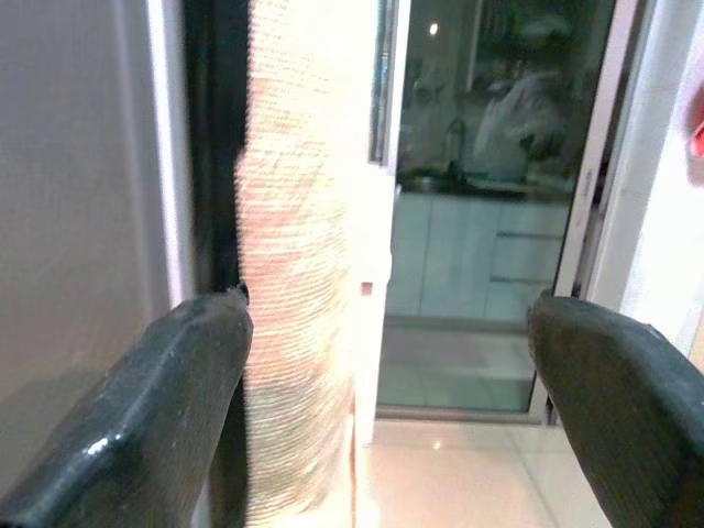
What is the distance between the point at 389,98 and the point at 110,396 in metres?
1.021

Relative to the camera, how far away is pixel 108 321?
0.403ft

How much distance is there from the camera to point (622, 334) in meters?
0.073

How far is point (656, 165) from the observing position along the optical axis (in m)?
1.056

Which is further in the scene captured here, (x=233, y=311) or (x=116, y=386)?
(x=233, y=311)

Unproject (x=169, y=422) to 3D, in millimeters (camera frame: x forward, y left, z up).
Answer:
(63, 26, -22)

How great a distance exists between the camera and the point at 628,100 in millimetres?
1069

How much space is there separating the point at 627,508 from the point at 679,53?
1.240 metres

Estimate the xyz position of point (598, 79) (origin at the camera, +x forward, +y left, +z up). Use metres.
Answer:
(1.086, -0.587, 0.455)

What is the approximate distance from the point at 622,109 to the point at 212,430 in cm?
127.0

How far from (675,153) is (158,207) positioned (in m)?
1.218

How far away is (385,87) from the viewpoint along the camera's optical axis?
39.44 inches

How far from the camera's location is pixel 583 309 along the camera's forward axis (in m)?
0.086

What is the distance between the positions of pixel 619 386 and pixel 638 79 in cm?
124.8

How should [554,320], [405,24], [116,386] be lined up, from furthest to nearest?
[405,24]
[554,320]
[116,386]

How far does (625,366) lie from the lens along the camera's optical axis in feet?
0.224

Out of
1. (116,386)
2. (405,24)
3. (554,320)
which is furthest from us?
(405,24)

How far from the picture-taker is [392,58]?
3.211 feet

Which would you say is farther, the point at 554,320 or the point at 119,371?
the point at 554,320

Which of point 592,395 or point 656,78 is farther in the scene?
point 656,78

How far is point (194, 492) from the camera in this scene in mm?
70

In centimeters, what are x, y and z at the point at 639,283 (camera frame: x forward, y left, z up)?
(112.4, -70.9, -4.2)

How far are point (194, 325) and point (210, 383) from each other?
0.010 meters
